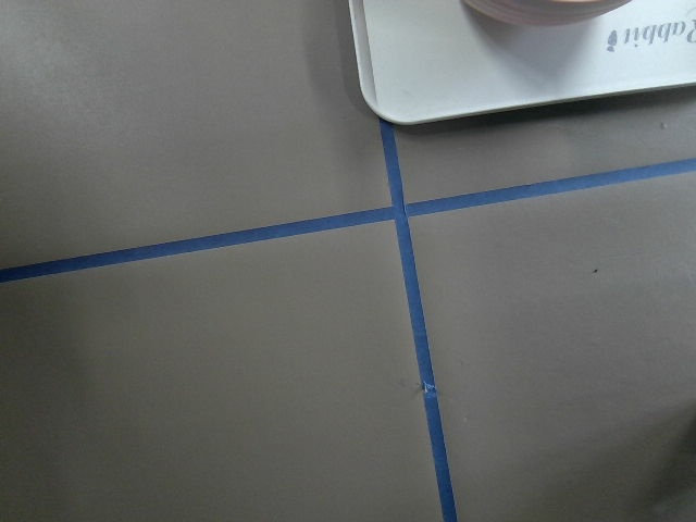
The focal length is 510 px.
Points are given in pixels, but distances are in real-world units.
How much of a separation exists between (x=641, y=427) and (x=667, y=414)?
22mm

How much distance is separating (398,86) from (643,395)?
0.958 ft

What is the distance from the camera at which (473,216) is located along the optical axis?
38.0cm

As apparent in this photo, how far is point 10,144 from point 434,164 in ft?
1.078

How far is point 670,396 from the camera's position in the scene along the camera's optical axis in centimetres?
37.1

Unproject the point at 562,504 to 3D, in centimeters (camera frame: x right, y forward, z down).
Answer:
(15.7, 36.9, 17.6)

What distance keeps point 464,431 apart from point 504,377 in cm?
4.9

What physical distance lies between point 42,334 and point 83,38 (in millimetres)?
231

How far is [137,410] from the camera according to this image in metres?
0.379

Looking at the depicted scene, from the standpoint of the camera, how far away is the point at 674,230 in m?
0.376

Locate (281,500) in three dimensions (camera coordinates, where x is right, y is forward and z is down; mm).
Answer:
(-50, 373, 175)

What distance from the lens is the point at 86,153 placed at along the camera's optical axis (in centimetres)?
39.0

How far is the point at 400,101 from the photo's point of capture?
38.0cm

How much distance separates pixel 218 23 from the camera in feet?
1.285

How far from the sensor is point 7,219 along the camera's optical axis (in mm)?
389

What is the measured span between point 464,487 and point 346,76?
0.320 meters

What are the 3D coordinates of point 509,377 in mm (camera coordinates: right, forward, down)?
(119, 374, 84)

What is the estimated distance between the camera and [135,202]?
0.387 meters
